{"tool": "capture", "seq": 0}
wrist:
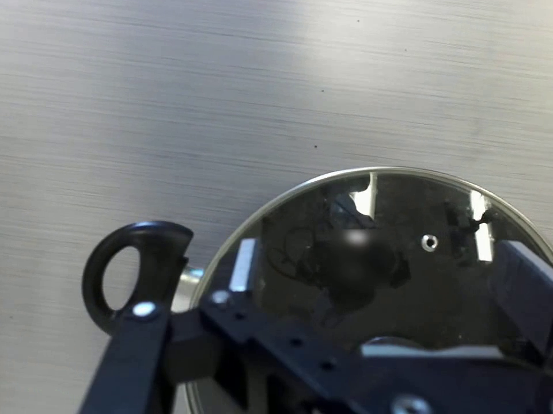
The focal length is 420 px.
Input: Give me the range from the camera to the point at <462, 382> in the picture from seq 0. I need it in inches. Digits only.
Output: 3
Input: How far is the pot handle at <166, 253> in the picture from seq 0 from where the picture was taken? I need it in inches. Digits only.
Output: 11
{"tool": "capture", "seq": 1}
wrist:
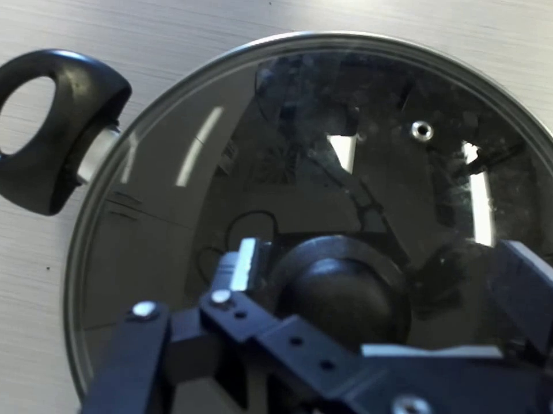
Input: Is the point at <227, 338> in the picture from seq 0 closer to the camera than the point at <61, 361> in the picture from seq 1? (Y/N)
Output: Y
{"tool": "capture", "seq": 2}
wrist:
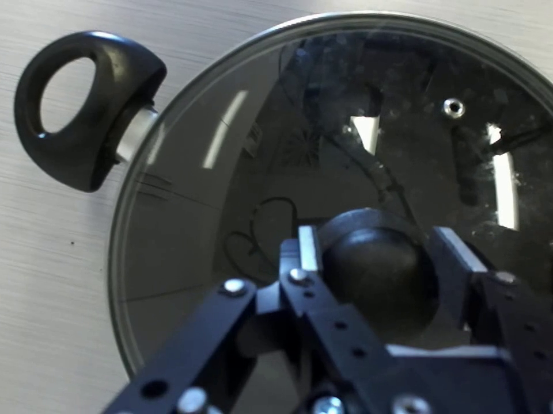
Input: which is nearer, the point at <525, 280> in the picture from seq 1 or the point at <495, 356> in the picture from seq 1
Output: point at <495, 356> in the picture from seq 1
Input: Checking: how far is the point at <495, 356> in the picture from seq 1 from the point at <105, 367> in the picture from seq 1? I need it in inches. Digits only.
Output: 3
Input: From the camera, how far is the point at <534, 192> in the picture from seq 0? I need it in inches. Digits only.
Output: 14
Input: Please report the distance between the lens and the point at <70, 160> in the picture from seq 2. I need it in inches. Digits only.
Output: 9
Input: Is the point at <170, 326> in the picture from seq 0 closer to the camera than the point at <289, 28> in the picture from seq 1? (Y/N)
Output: Y
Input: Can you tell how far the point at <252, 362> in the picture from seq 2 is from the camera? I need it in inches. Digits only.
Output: 5
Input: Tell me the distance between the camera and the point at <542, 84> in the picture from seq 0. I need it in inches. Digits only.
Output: 14
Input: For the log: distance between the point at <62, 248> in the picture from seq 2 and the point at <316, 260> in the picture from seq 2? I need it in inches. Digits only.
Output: 10
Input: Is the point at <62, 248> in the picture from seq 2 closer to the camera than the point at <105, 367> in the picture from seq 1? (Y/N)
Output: N
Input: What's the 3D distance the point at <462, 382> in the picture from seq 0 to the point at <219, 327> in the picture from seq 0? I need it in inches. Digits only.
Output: 2
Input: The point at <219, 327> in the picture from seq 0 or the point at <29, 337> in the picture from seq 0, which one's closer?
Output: point at <219, 327> in the picture from seq 0
